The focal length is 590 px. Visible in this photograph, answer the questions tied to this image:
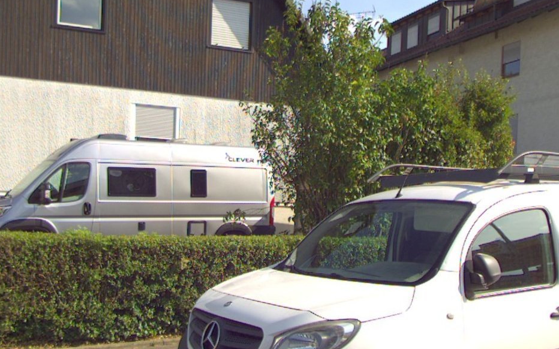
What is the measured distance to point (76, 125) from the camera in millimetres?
13511

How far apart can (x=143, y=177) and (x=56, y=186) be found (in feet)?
6.27

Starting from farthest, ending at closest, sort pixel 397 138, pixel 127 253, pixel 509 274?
pixel 397 138 → pixel 127 253 → pixel 509 274

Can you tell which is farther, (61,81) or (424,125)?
(61,81)

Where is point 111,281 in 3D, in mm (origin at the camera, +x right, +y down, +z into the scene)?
(-1706, 1044, 5824)

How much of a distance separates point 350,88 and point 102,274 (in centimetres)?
455

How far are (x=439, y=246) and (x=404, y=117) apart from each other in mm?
6253

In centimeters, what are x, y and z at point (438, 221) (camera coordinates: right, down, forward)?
(110, 32, 419)

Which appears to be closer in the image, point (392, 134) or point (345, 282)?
point (345, 282)

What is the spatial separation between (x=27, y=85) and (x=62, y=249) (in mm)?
8904

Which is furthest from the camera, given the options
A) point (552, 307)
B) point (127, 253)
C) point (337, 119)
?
point (337, 119)

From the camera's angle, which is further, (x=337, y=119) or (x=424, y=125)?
(x=424, y=125)

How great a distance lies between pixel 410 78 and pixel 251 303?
20.5 ft

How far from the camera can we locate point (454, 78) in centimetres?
1099

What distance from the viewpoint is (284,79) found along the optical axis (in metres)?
8.83

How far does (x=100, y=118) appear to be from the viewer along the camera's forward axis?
45.1ft

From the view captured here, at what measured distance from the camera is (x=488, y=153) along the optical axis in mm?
10782

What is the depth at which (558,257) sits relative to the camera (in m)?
4.26

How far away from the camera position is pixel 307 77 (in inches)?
351

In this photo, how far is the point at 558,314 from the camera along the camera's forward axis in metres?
4.11

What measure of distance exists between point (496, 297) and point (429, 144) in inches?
216

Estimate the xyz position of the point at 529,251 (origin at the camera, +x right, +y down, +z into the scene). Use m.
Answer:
(1.77, 0.53, 4.34)

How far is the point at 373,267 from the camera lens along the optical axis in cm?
409
